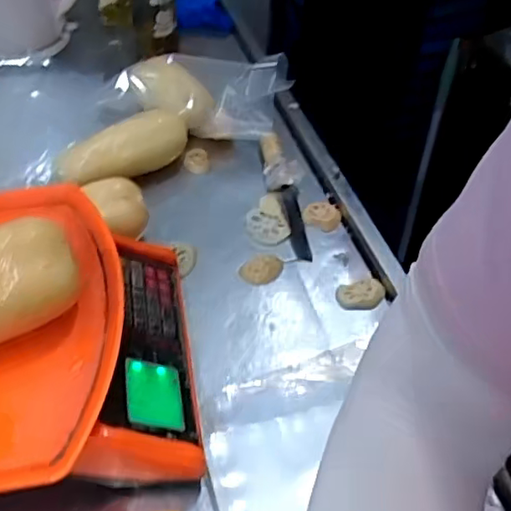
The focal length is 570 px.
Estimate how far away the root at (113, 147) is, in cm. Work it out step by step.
Opposite edges: (59, 180), (186, 125)
Actual span ≈ 17.9 cm
Apparent span = √((186 − 59)² + (180 − 125)²) = 138 px
Depth = focal length × actual span ÷ apparent span = 570 × 17.9 ÷ 138 = 73.9 cm
